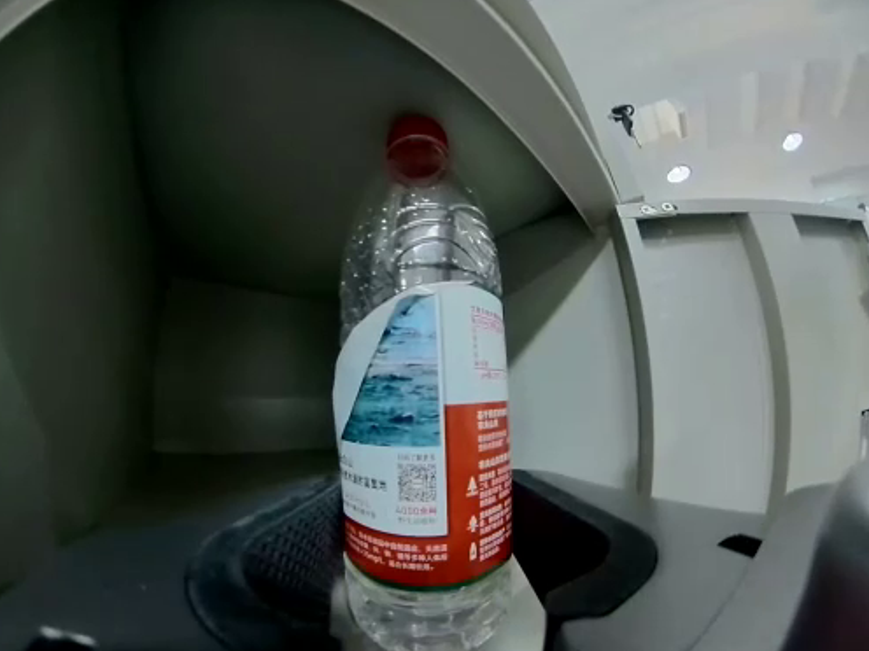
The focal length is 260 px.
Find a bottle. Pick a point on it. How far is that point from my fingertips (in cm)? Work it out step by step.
Where the fingertips would meet: at (441, 474), depth ≈ 11.0 cm
Bottle: at (419, 387), depth ≈ 6.8 cm
Forward = object depth − fingertip depth = 6.8 − 11.0 = -4.2 cm
Right of the fingertips ≈ -0.9 cm
Down from the fingertips ≈ -4.4 cm
Total distance = √(forward² + right² + down²) = √((-4.2)² + (-0.9)² + (-4.4)²) = 6.1 cm
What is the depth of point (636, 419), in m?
0.140
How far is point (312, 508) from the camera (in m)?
0.066
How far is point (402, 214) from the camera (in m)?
0.084
